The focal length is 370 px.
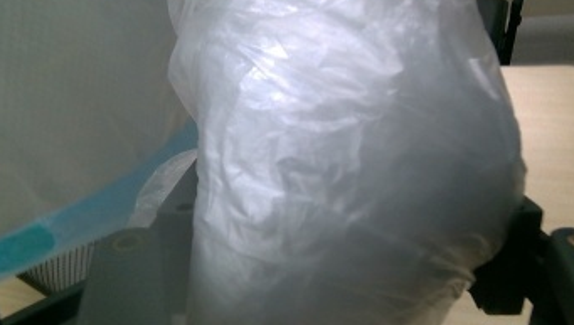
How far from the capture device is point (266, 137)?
0.062 m

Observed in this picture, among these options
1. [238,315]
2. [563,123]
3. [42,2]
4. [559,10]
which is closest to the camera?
[238,315]

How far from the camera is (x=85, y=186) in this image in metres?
0.191

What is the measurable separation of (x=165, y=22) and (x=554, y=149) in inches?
13.09

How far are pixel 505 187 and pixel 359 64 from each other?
3.6 centimetres

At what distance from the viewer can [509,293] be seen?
0.078 m

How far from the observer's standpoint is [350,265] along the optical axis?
0.199ft

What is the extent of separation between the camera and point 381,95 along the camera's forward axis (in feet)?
0.201

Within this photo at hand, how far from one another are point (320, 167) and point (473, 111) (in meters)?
0.030

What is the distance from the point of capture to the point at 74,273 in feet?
0.887

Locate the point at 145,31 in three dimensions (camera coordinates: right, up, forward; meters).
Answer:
(-0.069, 0.064, 0.178)

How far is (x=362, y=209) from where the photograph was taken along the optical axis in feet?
0.195

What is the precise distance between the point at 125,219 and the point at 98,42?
0.313ft

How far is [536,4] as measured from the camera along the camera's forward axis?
1.312m

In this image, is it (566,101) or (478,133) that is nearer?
(478,133)

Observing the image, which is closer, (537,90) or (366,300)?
(366,300)

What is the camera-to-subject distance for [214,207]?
6.3 centimetres

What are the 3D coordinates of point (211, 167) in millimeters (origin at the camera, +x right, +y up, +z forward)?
(-13, -1, 65)

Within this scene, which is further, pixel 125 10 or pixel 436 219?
pixel 125 10

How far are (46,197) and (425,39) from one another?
19.2cm

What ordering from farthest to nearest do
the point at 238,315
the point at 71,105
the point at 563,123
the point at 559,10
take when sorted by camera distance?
the point at 559,10
the point at 563,123
the point at 71,105
the point at 238,315

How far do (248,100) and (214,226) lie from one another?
0.074ft

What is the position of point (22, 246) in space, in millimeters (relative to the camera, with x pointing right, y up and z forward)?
(-134, -43, 191)
